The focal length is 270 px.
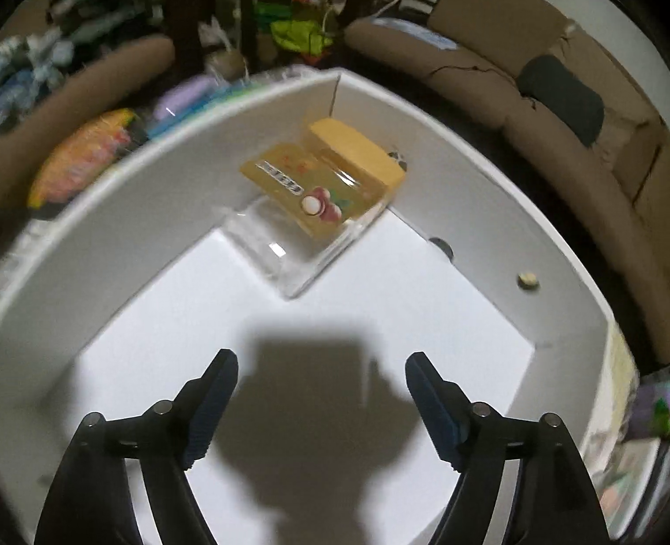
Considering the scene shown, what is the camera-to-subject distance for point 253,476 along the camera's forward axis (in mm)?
124

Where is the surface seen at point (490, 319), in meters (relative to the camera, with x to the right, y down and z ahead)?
(0.132, 0.038, 0.200)

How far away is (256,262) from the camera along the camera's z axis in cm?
18.6

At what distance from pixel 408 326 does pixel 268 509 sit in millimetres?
157

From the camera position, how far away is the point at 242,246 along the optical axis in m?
0.19

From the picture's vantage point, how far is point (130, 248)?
0.481ft

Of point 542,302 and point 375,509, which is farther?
point 542,302

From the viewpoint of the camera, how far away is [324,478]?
0.431 feet

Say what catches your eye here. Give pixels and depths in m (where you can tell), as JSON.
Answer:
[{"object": "big white box", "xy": [108, 252], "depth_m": 0.131}, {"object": "clear jar", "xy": [315, 208]}]

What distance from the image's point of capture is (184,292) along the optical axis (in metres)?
0.17

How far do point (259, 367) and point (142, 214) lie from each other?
124mm

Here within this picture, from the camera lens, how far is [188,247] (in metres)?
0.18

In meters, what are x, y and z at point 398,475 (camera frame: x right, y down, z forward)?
(0.043, 0.131, 0.137)

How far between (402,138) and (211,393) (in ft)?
0.68

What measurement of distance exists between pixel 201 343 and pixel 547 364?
10.69 inches

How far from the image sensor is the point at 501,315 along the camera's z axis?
206 mm

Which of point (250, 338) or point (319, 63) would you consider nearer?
point (250, 338)

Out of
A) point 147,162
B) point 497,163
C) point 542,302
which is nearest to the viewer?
point 147,162
